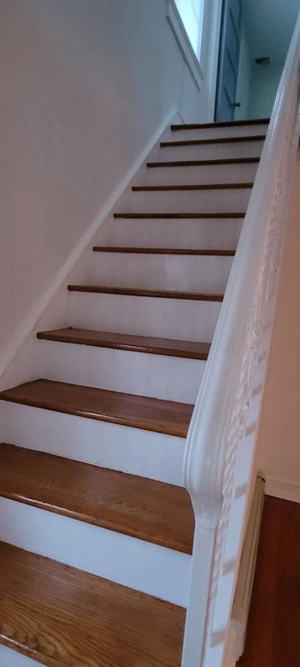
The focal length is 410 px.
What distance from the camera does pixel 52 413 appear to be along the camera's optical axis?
128 cm

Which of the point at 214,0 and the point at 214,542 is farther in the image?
the point at 214,0

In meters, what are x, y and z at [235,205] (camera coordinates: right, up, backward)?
(0.42, 0.62, -2.02)

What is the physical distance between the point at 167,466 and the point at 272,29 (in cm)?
616

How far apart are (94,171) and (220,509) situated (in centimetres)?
179

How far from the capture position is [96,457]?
4.08ft

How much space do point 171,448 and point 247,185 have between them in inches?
54.2

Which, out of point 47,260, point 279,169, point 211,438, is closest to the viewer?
point 211,438

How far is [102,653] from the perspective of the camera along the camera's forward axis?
82 centimetres

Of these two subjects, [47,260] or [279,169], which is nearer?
[279,169]

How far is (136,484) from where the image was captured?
1.14 m

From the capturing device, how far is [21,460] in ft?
4.13

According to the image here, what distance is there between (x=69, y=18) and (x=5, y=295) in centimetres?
116

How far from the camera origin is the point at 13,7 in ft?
4.31

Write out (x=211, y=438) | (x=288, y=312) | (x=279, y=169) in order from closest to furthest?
1. (x=211, y=438)
2. (x=279, y=169)
3. (x=288, y=312)

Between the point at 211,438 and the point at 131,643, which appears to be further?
the point at 131,643

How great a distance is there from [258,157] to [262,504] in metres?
1.90

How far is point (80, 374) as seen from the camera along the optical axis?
1513 mm

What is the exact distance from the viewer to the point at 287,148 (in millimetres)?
1285

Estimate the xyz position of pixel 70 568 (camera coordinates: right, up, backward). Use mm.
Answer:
(-210, -620, -1045)

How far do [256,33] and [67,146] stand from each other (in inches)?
204

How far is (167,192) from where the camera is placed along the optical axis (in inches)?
85.4

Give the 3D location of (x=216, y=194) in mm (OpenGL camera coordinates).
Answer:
(331, 685, -2053)
